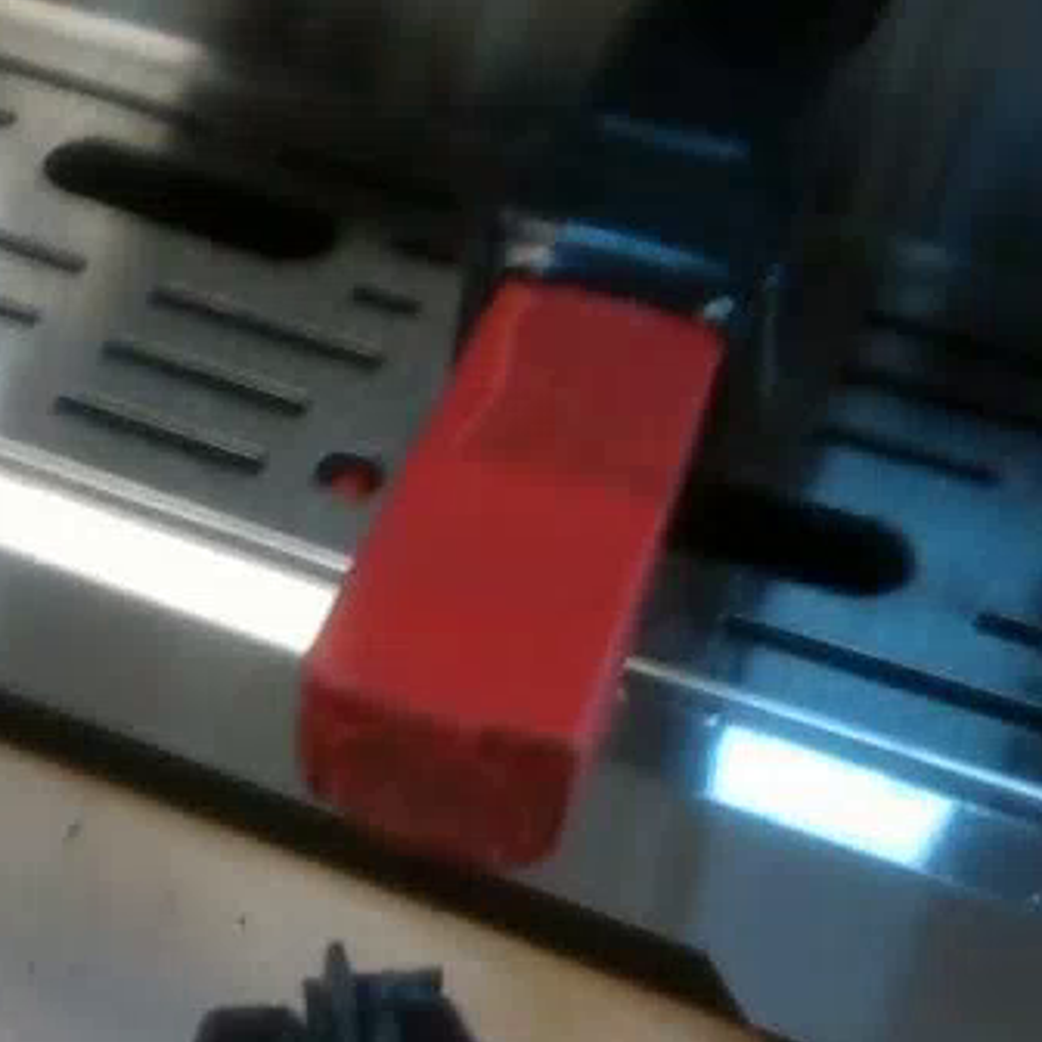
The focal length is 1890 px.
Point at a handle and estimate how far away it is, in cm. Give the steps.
Pixel: (500, 590)
Opposite edges: (378, 501), (636, 615)
Span in the image = √((636 − 378)² + (615 − 501)²) = 282 px
Physical span ≈ 2.1 cm
Depth = focal length × physical span / span in the image = 1890 × 2.1 / 282 = 14.1 cm
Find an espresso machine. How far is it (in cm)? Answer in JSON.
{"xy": [1028, 187], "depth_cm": 31.2}
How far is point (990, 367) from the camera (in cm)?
30.7
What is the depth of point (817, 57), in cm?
17.5
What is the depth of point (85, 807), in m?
0.32
